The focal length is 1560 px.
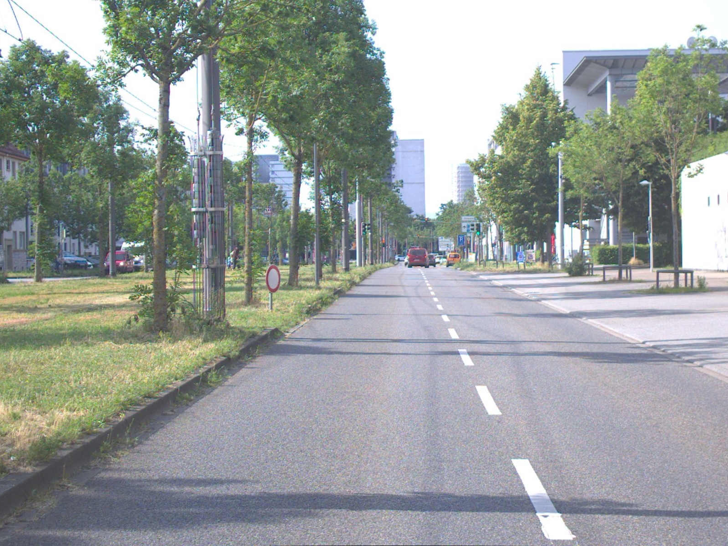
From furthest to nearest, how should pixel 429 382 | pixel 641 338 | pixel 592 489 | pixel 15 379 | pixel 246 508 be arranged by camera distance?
pixel 641 338, pixel 429 382, pixel 15 379, pixel 592 489, pixel 246 508

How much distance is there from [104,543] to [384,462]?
10.6ft

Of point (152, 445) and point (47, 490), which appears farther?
point (152, 445)

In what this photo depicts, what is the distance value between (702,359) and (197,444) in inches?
422

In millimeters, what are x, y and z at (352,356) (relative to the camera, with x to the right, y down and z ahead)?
(-151, 1082, 20460)

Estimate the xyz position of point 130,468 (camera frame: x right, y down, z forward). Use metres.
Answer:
(-1.57, 1.31, 10.49)

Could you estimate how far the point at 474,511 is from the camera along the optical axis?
891 cm

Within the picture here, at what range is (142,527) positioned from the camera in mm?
8309

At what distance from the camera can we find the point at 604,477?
10.4m

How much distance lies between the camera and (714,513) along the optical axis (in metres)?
8.94

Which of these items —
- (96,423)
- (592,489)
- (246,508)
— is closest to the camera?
(246,508)

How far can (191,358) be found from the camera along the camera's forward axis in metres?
17.7

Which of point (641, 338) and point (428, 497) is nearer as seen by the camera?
point (428, 497)

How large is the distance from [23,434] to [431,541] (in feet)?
12.3

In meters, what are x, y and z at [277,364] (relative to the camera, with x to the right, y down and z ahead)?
(-1.06, 1.11, 19.23)

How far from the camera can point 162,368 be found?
16.2 metres

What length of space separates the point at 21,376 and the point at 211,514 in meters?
7.02

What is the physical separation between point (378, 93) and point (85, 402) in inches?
1359

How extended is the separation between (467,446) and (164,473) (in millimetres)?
2484

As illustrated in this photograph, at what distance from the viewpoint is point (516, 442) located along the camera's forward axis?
1197 cm

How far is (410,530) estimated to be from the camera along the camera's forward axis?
8269 millimetres

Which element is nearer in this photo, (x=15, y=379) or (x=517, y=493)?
(x=517, y=493)

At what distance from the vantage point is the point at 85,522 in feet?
27.8
